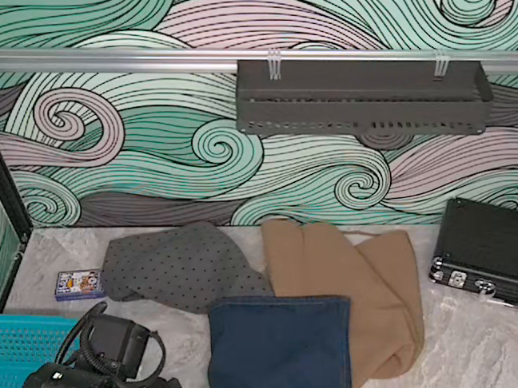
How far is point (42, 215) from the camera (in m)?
1.26
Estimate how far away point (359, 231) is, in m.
1.24
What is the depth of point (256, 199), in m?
1.22
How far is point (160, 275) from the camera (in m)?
1.09
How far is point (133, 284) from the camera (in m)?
1.07
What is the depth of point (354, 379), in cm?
98.9
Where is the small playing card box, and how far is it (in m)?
(69, 285), 1.115 m
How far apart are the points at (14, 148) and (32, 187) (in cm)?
9.5
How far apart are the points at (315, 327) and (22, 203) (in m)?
0.68
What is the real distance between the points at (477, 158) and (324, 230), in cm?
33.6
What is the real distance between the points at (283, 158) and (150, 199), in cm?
29.9
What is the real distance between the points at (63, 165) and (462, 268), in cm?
80.9
